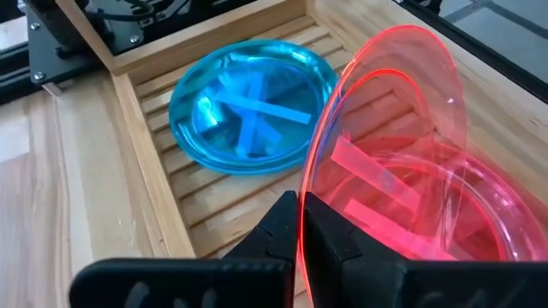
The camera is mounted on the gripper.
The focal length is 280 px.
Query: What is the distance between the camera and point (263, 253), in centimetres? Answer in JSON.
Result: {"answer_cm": 6.0}
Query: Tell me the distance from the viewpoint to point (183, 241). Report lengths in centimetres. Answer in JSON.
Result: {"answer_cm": 19.9}
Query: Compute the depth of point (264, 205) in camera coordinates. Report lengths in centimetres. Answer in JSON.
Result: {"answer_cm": 22.4}
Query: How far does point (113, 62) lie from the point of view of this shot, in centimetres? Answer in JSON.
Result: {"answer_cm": 29.2}
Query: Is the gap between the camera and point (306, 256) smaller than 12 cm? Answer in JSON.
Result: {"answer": true}
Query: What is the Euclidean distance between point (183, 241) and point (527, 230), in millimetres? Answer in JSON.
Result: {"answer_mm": 240}
